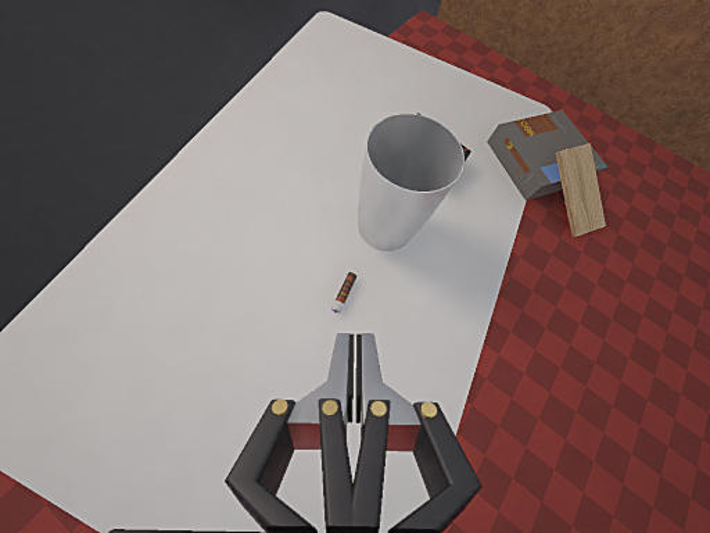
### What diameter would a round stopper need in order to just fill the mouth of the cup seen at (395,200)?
8 centimetres.

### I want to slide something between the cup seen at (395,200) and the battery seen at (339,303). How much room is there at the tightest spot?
4 centimetres.

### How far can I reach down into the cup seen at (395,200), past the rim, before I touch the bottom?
12 centimetres.

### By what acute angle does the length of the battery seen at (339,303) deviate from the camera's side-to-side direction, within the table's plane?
66°.

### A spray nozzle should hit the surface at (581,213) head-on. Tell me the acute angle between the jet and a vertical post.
25°.

